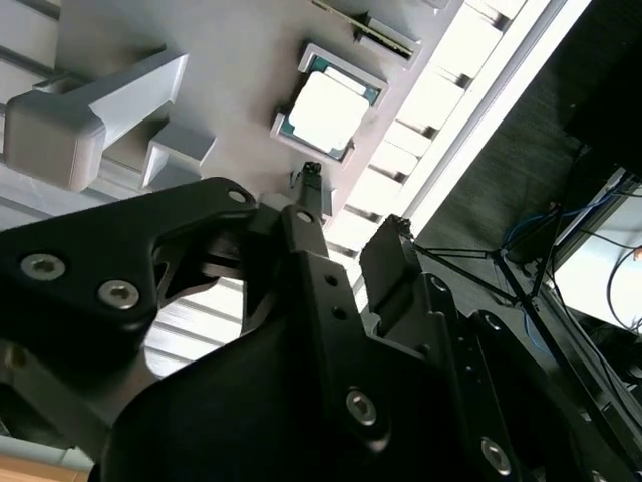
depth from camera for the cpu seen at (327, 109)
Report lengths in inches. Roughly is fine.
Approximately 10 inches.
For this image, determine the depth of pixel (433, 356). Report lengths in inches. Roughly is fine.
Approximately 4 inches.
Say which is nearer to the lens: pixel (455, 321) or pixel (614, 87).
Pixel (455, 321).
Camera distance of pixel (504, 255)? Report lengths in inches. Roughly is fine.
Approximately 53 inches.
